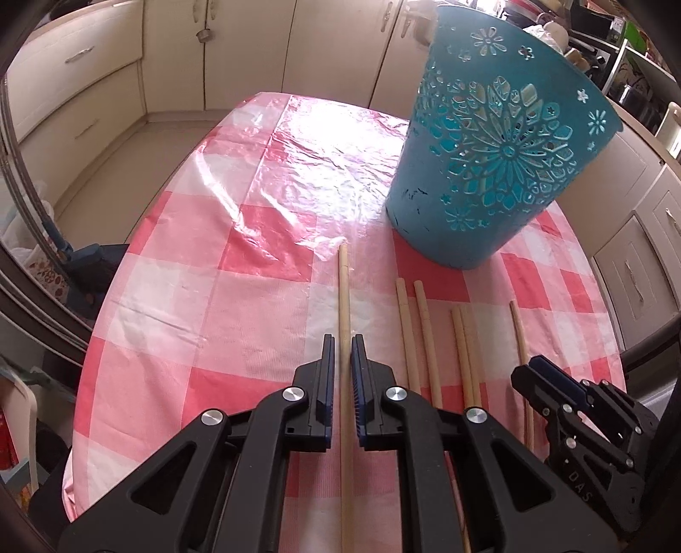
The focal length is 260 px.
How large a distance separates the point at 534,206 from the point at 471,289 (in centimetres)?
7.7

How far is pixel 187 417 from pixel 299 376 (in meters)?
0.061

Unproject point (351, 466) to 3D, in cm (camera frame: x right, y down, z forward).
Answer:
(0.6, 8.8, 9.8)

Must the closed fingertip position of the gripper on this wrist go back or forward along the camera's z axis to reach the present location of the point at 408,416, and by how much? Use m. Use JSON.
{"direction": "back", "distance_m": 0.064}

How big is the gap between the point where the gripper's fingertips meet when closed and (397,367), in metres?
0.035

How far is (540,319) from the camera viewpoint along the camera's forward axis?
17.5cm

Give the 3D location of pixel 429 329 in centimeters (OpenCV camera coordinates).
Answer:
(5.3, 3.2, 14.6)

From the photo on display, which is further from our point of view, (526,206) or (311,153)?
(311,153)

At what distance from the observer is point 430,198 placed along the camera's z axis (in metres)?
0.148

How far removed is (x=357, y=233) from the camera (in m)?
0.179

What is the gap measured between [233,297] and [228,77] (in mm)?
1164

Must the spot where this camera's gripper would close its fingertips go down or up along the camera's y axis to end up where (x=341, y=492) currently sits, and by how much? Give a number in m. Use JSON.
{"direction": "down", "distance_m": 0.064}

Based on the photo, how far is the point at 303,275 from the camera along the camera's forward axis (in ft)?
0.494

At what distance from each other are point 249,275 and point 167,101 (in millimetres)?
1350

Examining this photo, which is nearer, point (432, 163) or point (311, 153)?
point (432, 163)

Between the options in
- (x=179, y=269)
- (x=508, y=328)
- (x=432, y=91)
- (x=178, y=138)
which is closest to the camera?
(x=432, y=91)

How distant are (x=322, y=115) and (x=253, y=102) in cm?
8.8

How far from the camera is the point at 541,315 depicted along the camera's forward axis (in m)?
0.177

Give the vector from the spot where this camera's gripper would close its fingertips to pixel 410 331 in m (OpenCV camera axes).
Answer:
(0.041, -0.003, 0.014)

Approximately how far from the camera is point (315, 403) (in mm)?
77

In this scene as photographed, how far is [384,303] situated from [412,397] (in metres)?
0.081

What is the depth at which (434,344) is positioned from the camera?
145 millimetres

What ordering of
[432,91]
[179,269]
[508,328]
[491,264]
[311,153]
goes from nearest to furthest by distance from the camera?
1. [432,91]
2. [179,269]
3. [508,328]
4. [491,264]
5. [311,153]

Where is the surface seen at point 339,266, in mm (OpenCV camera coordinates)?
(0, -6, 160)

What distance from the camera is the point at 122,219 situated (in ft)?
2.060

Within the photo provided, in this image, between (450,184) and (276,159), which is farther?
(276,159)

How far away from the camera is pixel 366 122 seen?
0.926 ft
